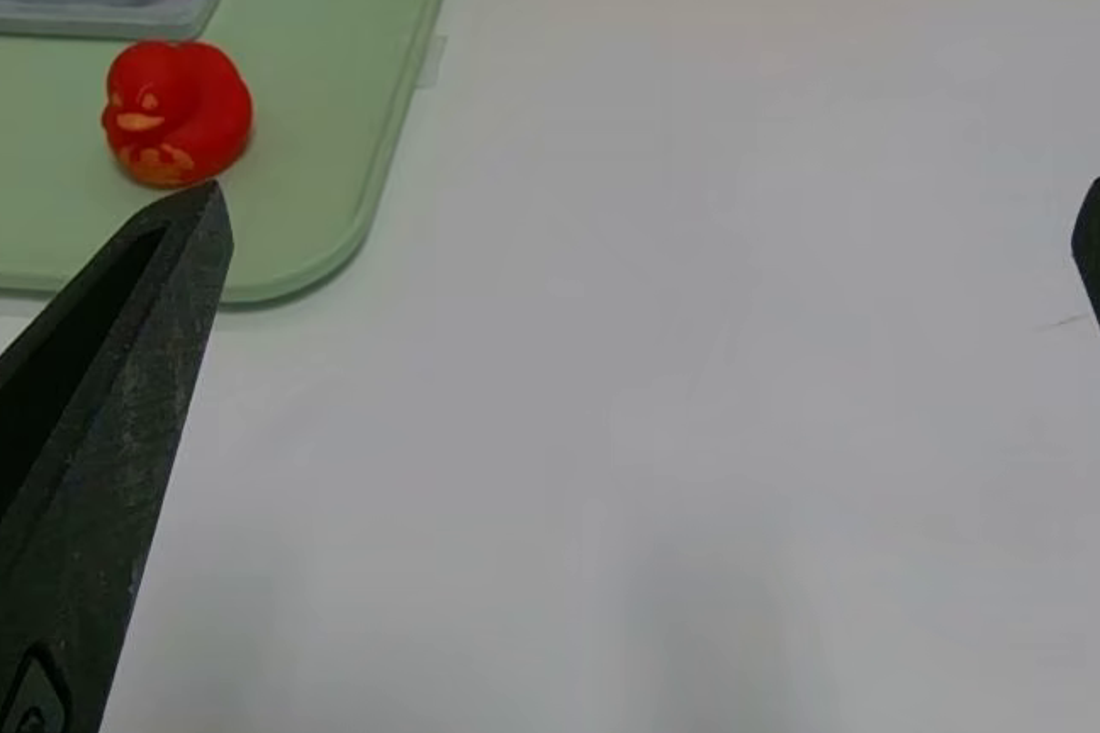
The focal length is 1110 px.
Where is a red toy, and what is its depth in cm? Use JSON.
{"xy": [179, 97], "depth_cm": 32.0}
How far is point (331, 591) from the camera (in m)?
0.246
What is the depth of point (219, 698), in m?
0.231
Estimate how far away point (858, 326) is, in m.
0.295
